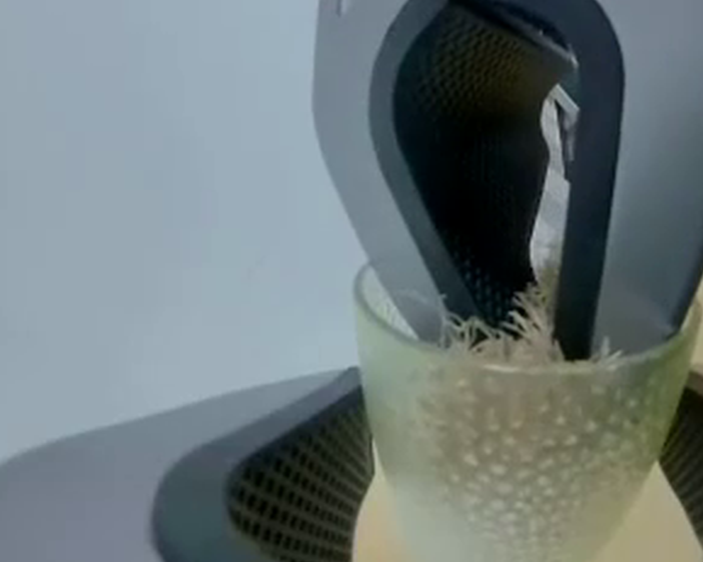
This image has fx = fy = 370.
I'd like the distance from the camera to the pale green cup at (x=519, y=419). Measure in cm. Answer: 4.4 cm
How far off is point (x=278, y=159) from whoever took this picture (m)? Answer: 0.657 m
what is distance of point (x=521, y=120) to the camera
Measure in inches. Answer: 3.6 in
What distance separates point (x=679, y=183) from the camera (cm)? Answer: 4.2 cm
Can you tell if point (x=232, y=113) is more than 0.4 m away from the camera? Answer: yep
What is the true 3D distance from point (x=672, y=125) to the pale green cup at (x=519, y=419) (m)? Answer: 0.052 m
